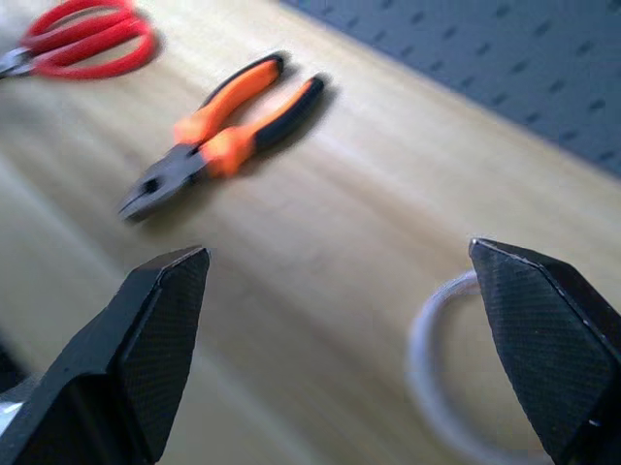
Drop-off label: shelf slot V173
[request] Order the tape at (438, 387) and pixel (566, 338) by distance to the camera: which is closest?
[reply] Pixel (566, 338).
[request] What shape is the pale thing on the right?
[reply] It is curved, like part of a ring.
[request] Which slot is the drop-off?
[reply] The drop-off is shelf slot V173.
[request] Distance between the tape at (438, 387) and pixel (566, 338) please
[reply] Approx. 11.6 cm.
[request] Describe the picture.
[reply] Orange and black pliers, something with red handles and a pale curved loop lie on a light wooden surface, with dark gripper fingers at the edges.
[request] How far away from the viewer does pixel (168, 325) sit?
[reply] Approx. 7.3 cm.
